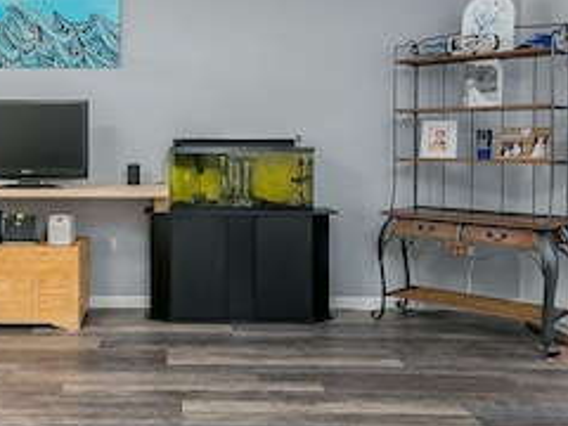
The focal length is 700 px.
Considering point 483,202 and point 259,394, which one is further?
point 483,202

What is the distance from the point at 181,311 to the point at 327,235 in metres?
1.08

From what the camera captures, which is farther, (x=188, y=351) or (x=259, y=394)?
(x=188, y=351)

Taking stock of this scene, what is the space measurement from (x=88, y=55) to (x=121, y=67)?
25 centimetres

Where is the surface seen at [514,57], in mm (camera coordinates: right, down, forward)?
(1352, -956, 4462)

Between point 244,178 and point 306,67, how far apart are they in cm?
91

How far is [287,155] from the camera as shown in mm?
4749

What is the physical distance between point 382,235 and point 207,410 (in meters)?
2.03

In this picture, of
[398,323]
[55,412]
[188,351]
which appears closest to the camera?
[55,412]

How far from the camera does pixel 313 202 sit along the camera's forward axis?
4941 mm

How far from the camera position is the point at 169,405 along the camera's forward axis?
3.12 meters

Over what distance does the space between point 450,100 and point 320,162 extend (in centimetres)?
97

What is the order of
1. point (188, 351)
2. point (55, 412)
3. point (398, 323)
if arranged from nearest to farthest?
1. point (55, 412)
2. point (188, 351)
3. point (398, 323)

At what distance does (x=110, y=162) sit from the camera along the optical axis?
4.74 m

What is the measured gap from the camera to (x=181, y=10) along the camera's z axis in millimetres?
4716

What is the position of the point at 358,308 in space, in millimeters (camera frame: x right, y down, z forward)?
(471, 640, 5089)

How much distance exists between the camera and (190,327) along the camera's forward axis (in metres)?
4.45

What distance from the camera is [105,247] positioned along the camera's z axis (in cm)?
479

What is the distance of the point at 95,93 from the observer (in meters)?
4.67

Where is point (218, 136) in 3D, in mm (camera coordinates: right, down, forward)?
(-472, -546, 4863)

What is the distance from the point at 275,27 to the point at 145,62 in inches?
37.3

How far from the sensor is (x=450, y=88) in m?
5.02

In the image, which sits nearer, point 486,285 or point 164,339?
point 164,339
